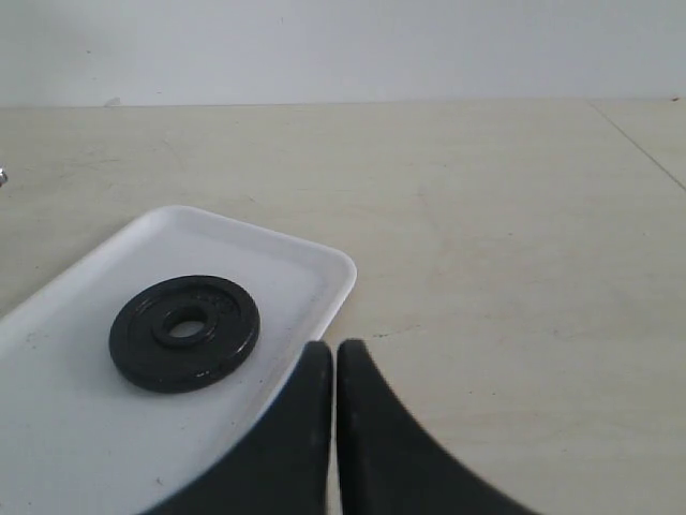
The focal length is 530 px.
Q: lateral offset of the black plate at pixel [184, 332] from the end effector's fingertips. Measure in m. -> About 0.101 m to the left, I think.
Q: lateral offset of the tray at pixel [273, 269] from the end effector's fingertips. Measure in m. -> About 0.048 m to the left, I think.
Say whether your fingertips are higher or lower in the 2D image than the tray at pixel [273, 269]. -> The fingertips are lower in the 2D image.
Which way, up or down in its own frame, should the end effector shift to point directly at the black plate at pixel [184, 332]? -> It's down.
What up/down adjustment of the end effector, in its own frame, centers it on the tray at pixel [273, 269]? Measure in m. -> Go 0.095 m down.
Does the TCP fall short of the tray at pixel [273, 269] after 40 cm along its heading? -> nope
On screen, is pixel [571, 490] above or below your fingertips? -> In the picture, pixel [571, 490] is below the fingertips.
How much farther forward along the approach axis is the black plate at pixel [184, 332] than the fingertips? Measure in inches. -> Looks like 8.2 in.
